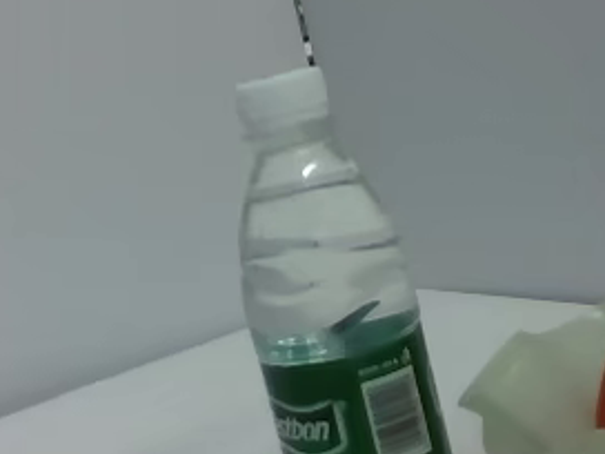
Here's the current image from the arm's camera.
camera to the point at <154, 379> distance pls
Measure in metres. 0.857
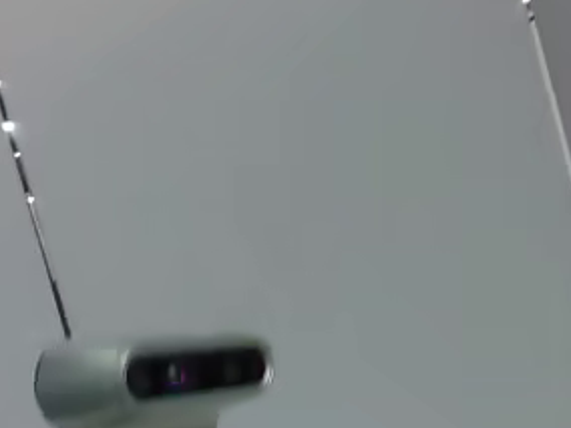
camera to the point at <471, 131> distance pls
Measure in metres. 0.943
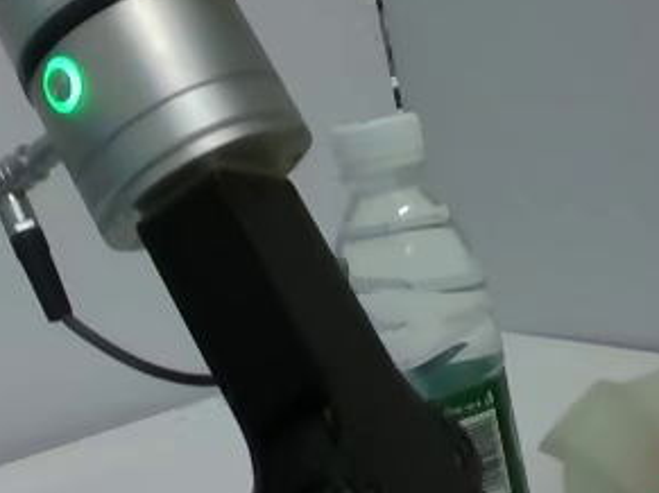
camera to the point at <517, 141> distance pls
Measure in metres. 0.862
